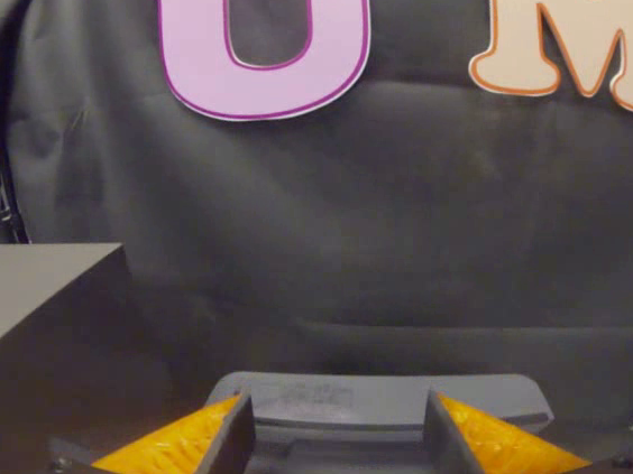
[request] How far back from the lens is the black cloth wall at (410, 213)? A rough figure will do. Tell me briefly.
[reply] Close to 427 millimeters.
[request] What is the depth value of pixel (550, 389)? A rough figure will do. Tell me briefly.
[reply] Depth: 528 millimeters.
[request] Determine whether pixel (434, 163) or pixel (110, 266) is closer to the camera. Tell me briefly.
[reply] Closer: pixel (110, 266)
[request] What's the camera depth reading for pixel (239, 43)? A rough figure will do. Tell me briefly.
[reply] About 367 millimeters.
